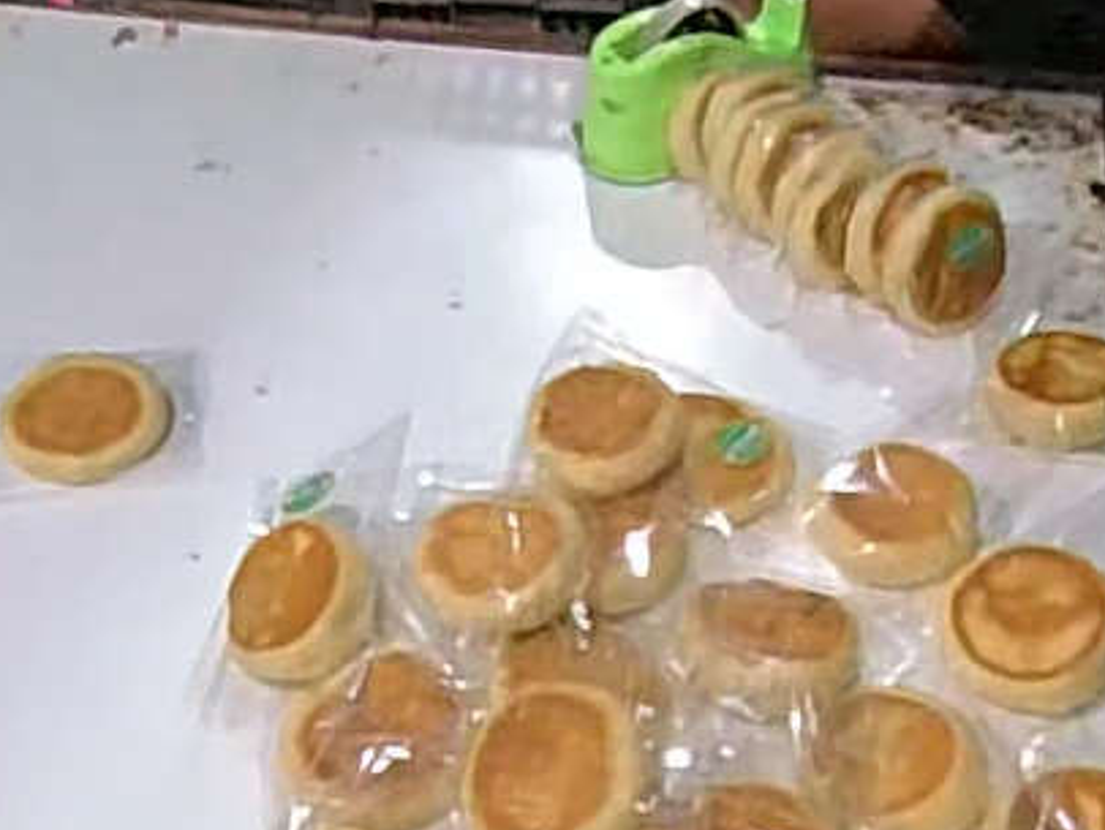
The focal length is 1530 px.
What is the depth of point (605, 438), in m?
0.908
